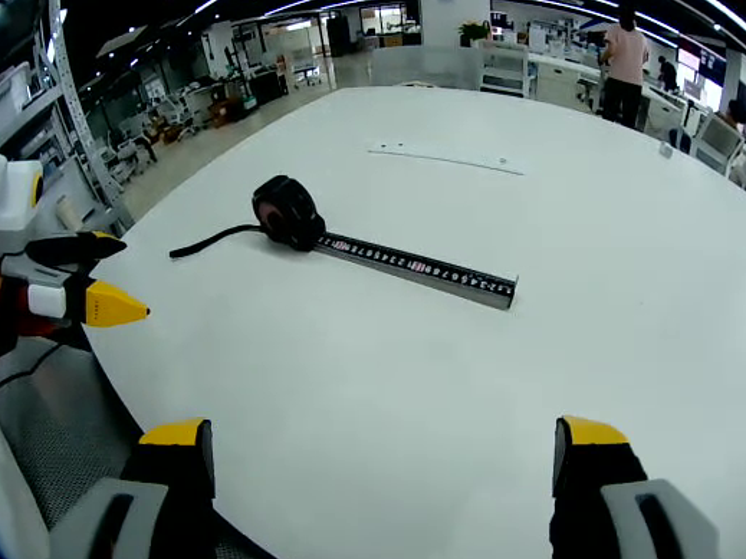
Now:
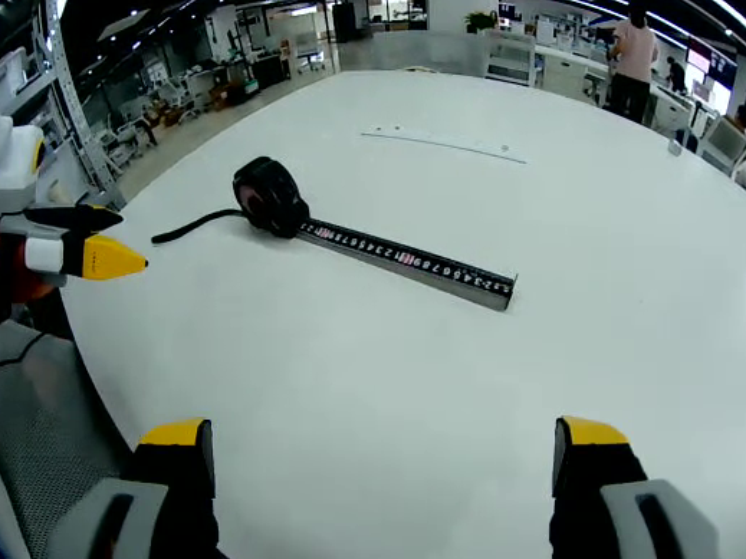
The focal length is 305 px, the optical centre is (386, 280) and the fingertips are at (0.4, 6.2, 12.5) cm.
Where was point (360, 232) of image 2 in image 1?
[374, 243]
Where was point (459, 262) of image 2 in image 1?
[465, 268]
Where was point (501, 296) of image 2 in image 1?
[505, 297]
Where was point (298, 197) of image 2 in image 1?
[315, 213]
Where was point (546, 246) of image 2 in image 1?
[544, 251]
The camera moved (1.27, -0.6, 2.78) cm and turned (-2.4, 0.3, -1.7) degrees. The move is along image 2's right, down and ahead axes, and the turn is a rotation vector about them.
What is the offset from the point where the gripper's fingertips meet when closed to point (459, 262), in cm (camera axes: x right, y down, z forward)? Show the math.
Match in image 1: (465, 268)
Lens distortion: small
Corrected for the turn = (465, 268) rotated by (2.4, -0.3, 1.7) degrees = (464, 258)
Disparity in x = 464 - 459 = 5 px, too small to triangulate
Depth: about 27.3 cm
Right of the camera = (x - centre x) * depth / focal length = (459 - 386) * 27.3 / 305 = 6.5 cm
Down from the camera = (y - centre y) * depth / focal length = (262 - 280) * 27.3 / 305 = -1.6 cm
From the fingertips = (right, down, depth) - fingertips = (6.5, -1.6, 27.3) - (0.4, 6.2, 12.5) = (6.1, -7.8, 14.8) cm
Would closing now pinch that exact spot? no
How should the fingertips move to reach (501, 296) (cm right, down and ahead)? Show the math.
Match in image 1: (505, 297)
Lens distortion: small
Corrected for the turn = (505, 297) rotated by (2.4, -0.3, 1.7) degrees = (503, 288)
Disparity in y = 288 - 296 = -8 px, too small to triangulate
Depth: about 24.6 cm
Right of the camera: about 9.8 cm
Down from the camera: about 1.3 cm
From the fingertips = (right, down, depth) - fingertips = (9.8, 1.3, 24.6) - (0.4, 6.2, 12.5) = (9.4, -4.9, 12.1) cm
Would closing now pinch that exact spot? no
